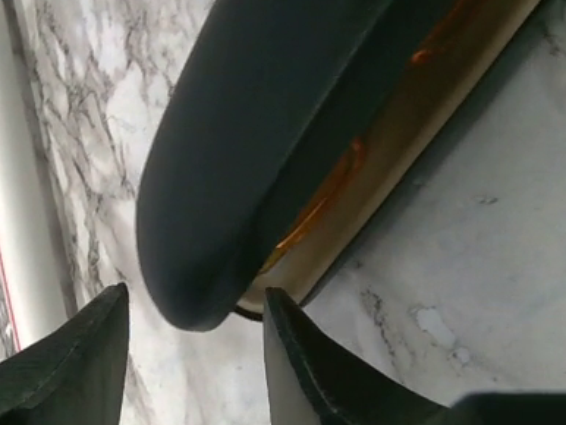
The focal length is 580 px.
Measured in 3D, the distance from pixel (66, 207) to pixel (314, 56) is 7.2 inches.
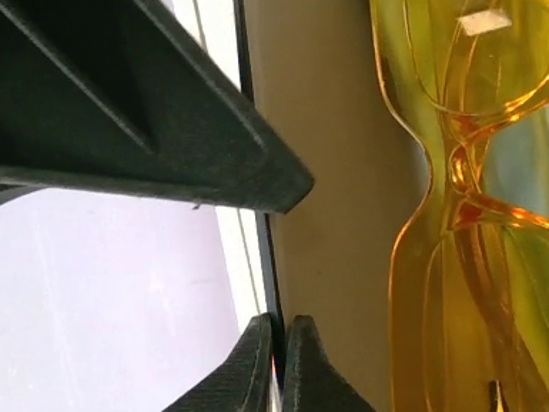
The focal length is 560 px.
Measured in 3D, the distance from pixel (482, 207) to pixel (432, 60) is 1.7 inches.
